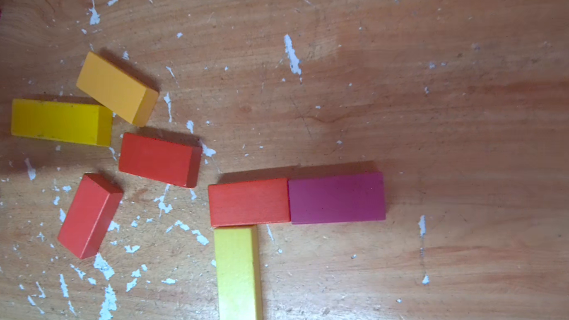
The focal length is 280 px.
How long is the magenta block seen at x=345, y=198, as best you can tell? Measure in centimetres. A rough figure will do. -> 6 centimeters
